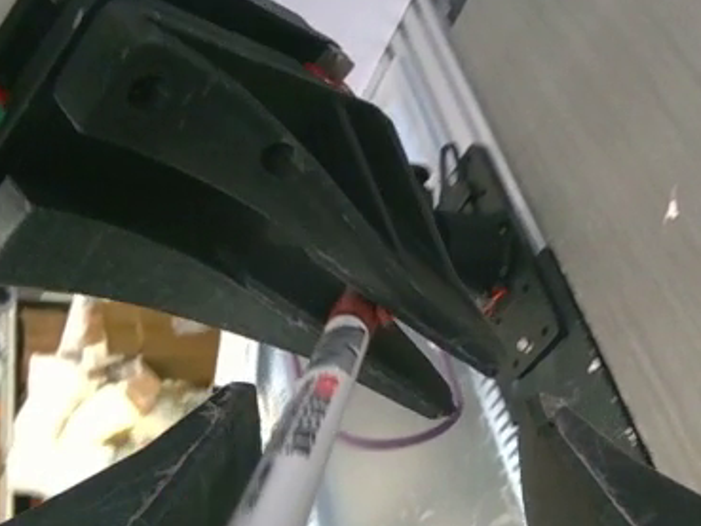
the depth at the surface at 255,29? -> 197 mm
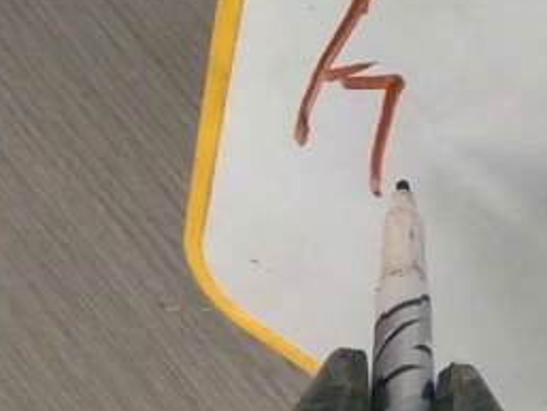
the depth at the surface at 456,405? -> 115 mm
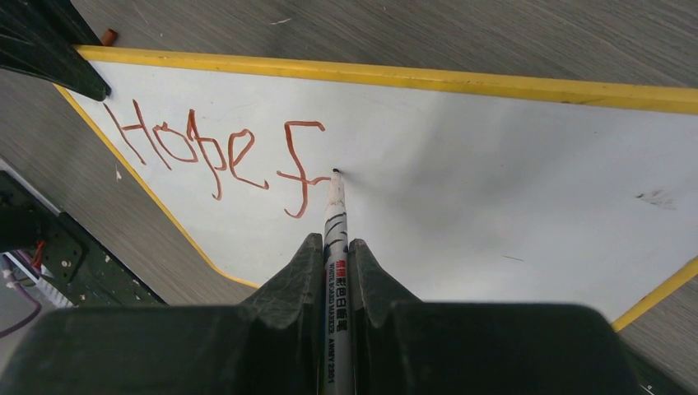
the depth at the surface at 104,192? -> 478 mm
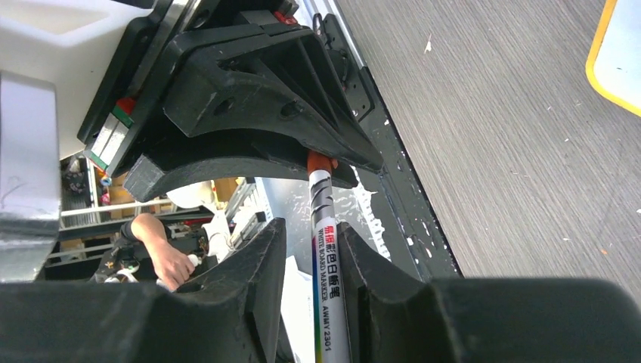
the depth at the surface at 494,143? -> 359 mm
